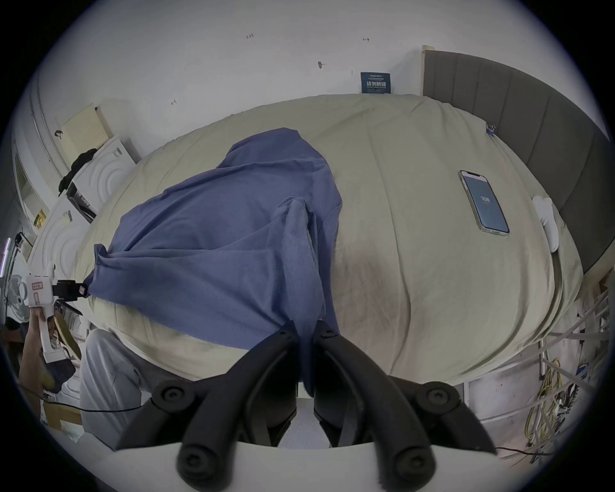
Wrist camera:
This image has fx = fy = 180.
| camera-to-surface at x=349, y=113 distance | 43.5 centimetres. |
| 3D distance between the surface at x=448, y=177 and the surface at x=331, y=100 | 60.3 centimetres. |
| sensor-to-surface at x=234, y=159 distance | 31.4 centimetres. |
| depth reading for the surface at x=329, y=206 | 23.7 centimetres. |
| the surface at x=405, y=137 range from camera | 32.3 centimetres. |
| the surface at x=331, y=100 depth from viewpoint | 58.3 centimetres. |
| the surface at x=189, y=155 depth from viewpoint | 49.3 centimetres. |
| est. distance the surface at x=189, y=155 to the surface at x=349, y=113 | 54.4 centimetres. |
